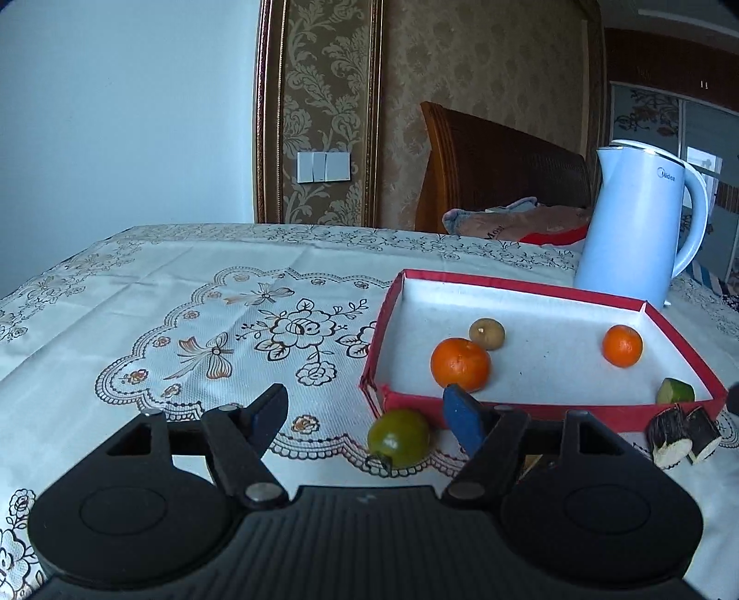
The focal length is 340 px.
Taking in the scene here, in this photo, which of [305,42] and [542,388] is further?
[305,42]

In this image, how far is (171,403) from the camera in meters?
0.21

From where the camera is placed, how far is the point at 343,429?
210mm

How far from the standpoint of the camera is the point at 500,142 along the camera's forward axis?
4.489 feet

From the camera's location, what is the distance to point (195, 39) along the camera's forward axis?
630 mm

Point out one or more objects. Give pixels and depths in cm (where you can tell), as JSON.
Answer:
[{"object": "small brown fruit", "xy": [486, 333], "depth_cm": 28.4}, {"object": "green fruit", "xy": [398, 437], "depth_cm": 17.5}, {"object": "tray", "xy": [684, 352]}]

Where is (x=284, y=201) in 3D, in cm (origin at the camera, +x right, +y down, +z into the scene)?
(-23.1, -29.8, 93.4)

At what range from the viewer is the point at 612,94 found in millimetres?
2393

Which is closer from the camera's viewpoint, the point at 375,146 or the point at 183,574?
the point at 183,574

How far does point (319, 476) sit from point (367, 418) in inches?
2.20

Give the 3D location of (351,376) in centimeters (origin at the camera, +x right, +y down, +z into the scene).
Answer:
(-1.1, 5.3, 26.0)

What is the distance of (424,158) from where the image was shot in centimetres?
124.8

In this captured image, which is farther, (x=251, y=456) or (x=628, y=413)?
(x=628, y=413)

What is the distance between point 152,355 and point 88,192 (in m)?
0.83

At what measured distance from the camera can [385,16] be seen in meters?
0.88

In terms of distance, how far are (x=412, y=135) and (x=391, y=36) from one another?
0.40 metres

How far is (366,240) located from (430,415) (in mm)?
427

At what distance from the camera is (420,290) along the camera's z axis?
368 millimetres
